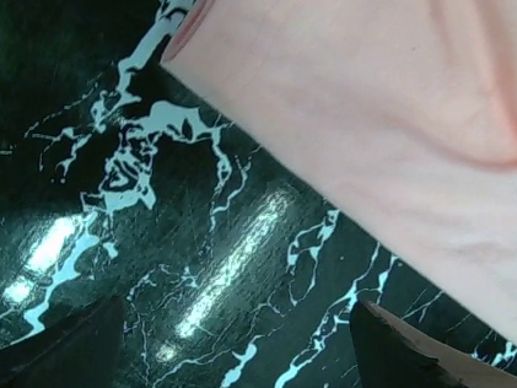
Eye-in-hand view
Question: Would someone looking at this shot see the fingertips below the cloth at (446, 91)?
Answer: yes

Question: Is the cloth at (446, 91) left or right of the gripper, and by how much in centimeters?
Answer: right 9.4 cm

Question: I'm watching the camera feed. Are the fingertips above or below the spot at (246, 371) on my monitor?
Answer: above

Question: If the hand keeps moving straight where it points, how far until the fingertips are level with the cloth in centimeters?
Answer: approximately 11.4 cm

